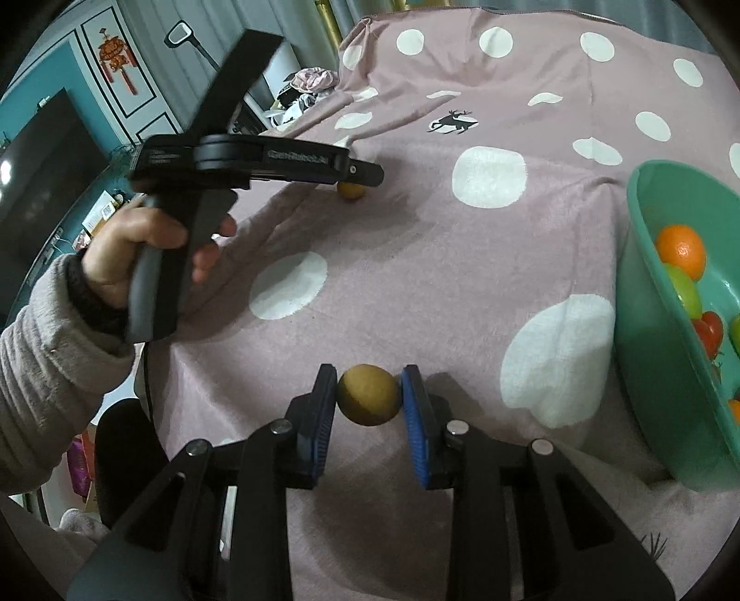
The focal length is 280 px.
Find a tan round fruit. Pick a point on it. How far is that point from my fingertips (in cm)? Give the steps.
Where the fingertips would meet: at (374, 380), depth ≈ 12.9 cm
Tan round fruit: at (368, 395), depth ≈ 10.9 cm
Forward = object depth − fingertip depth = 10.9 − 12.9 = -2.0 cm
Right of the fingertips ≈ -0.2 cm
Down from the fingertips ≈ 0.1 cm
Total distance = √(forward² + right² + down²) = √((-2.0)² + (-0.2)² + 0.1²) = 2.0 cm
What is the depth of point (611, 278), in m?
0.107
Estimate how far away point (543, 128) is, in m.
0.270
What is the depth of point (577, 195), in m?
0.161
